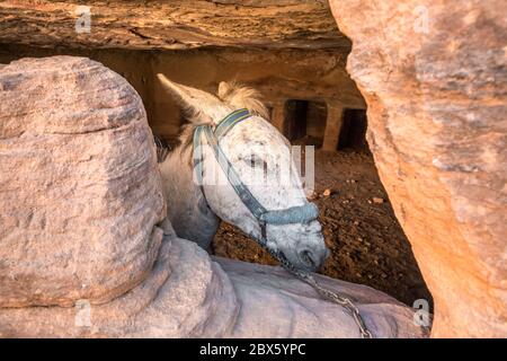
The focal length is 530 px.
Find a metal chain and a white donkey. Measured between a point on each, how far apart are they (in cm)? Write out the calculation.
Metal chain: pixel (325, 292), depth ≈ 129.0 cm
White donkey: pixel (237, 176), depth ≈ 137.0 cm
Difference in the image plane ≈ 35.9 cm
Depth difference = 137.0 − 129.0 = 8.0 cm
Total distance = √(difference in the image plane² + depth difference²) = √(35.9² + 8.0²) = 36.8 cm
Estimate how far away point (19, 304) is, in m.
1.032
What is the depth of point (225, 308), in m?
1.124
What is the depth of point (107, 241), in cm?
103.1
